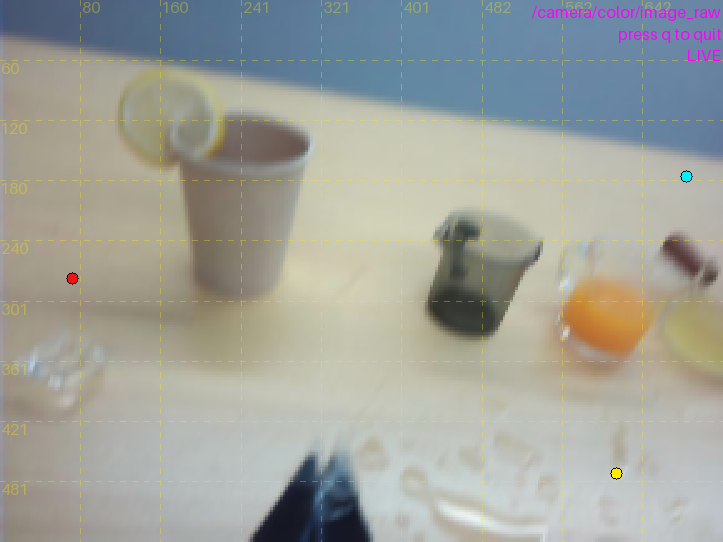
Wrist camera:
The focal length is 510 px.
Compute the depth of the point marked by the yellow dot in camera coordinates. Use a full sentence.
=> The distance between the lens and the point marked by the yellow dot is 258 millimetres.
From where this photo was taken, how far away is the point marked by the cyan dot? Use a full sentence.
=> Seen from the camera, the point marked by the cyan dot lies at a depth of 643 millimetres.
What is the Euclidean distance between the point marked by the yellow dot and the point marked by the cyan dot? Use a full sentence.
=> The direct distance between the point marked by the yellow dot and the point marked by the cyan dot works out to 520 millimetres.
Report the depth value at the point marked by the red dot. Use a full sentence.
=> In this image, the depth of the point marked by the red dot is roughly 296 millimetres.
